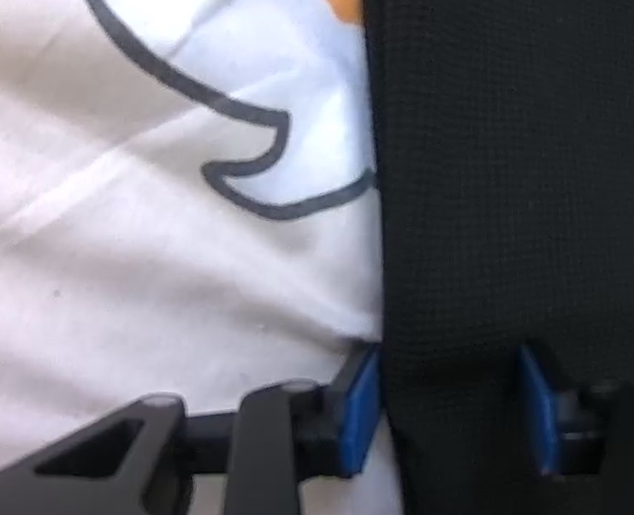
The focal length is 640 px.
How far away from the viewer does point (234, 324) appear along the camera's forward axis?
144mm

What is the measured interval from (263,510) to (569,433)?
5.3 centimetres

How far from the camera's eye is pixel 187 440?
95mm

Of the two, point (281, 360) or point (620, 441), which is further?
point (281, 360)

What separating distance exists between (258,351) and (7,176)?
0.068 meters

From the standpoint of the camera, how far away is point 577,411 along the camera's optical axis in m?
0.100

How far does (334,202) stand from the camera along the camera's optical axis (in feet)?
0.481

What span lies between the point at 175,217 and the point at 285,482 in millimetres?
75

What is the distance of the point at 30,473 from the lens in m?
0.073

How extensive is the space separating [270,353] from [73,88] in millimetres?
73

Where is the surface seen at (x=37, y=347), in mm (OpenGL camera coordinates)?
(-61, -20, -127)

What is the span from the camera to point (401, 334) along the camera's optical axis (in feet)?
0.455

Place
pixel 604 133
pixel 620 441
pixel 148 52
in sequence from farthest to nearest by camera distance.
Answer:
pixel 604 133
pixel 148 52
pixel 620 441

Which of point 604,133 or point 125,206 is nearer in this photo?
point 125,206

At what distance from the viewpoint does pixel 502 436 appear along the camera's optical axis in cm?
14.8

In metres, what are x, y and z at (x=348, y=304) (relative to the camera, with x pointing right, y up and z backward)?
(0.007, -0.011, -0.148)

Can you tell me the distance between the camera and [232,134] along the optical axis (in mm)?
140
